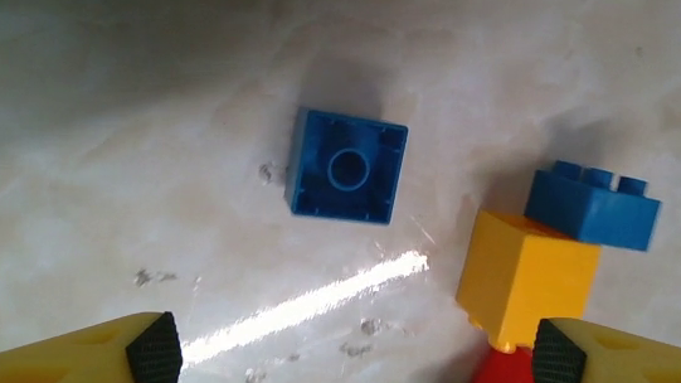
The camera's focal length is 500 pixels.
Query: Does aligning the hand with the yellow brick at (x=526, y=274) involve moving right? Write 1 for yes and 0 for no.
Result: 1
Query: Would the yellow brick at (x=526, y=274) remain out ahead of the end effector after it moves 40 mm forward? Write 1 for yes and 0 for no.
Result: 1
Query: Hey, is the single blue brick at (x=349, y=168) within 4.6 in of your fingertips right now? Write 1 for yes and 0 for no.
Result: 1
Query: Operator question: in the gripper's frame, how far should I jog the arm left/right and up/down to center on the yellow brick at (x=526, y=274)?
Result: right by 56 mm, then down by 34 mm
